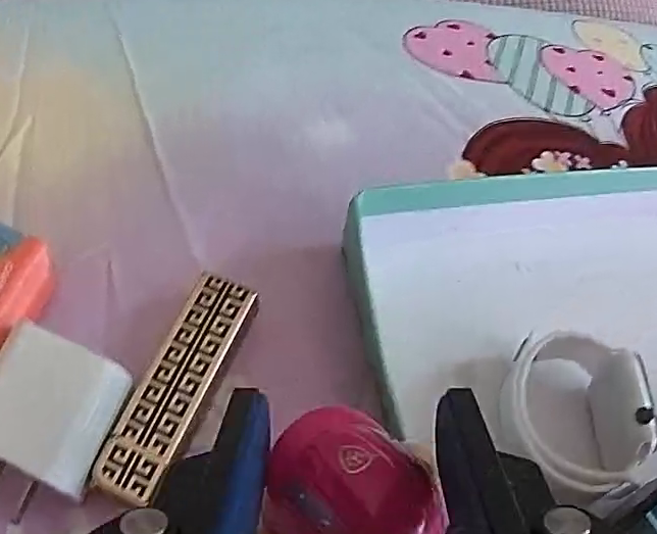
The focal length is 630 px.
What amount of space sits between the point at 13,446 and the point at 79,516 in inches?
1.20

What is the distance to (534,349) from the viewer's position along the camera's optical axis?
199 mm

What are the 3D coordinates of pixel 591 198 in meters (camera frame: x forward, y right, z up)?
(0.246, 0.110, 0.028)

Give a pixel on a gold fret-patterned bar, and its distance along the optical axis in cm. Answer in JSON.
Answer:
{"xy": [177, 393], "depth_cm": 18.3}

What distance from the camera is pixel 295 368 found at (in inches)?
8.15

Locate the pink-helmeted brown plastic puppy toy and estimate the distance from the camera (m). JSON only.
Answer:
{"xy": [365, 526], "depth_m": 0.110}

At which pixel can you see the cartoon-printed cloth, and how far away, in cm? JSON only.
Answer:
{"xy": [146, 158], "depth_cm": 24.6}

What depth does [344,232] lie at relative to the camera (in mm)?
226

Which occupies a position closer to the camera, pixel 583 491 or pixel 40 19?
pixel 583 491

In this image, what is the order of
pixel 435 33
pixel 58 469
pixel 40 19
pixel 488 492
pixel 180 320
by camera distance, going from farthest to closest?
pixel 435 33, pixel 40 19, pixel 180 320, pixel 58 469, pixel 488 492

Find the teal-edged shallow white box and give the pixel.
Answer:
(381, 322)

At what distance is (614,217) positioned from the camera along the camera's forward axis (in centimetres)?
25.7

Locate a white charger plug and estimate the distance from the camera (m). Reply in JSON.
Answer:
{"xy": [44, 408], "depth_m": 0.163}

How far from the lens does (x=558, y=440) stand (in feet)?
0.658

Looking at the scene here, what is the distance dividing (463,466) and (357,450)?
26mm

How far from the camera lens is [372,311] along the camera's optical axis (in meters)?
0.192

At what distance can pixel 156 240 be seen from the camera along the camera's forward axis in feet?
0.742

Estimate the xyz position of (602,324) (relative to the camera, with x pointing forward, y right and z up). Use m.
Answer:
(0.230, 0.107, -0.023)

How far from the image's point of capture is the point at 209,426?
191mm

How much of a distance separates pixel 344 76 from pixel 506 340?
0.500 ft

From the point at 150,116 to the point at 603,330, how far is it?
0.208 meters

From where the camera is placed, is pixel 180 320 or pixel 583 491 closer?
pixel 583 491
